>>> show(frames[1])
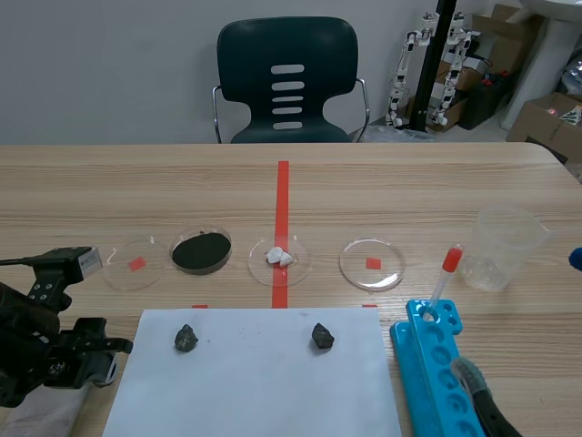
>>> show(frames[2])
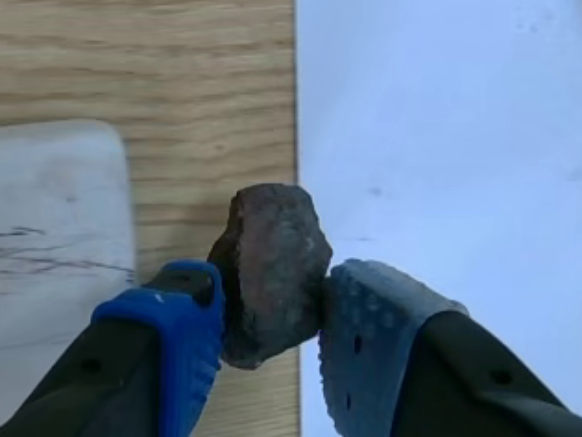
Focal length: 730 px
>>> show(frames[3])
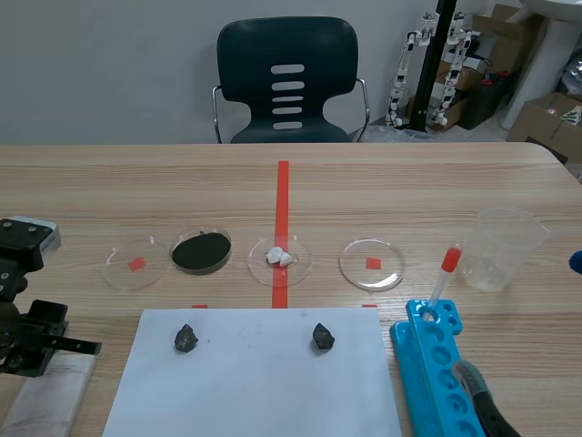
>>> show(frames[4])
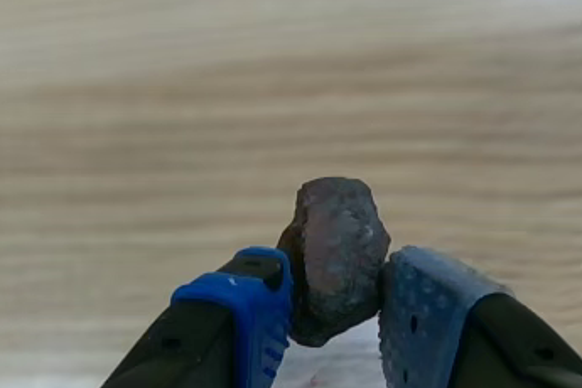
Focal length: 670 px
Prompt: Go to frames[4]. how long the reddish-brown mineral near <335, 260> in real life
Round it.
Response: The length of the reddish-brown mineral near <335, 260> is about 0.03 m.

